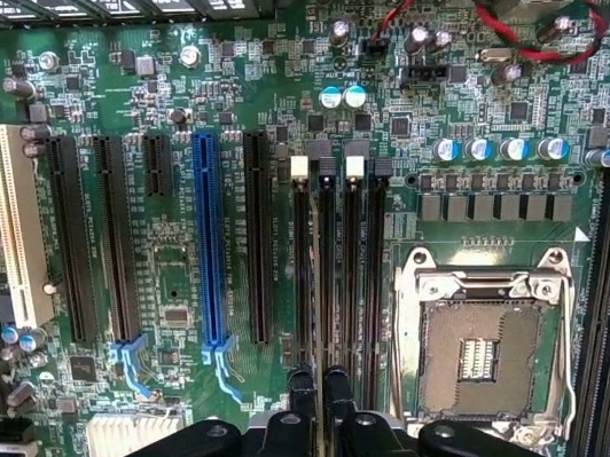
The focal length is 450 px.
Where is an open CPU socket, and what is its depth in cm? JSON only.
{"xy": [481, 357], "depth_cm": 19.9}
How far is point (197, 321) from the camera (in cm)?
20.5
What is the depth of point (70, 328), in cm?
20.0
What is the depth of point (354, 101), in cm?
17.0
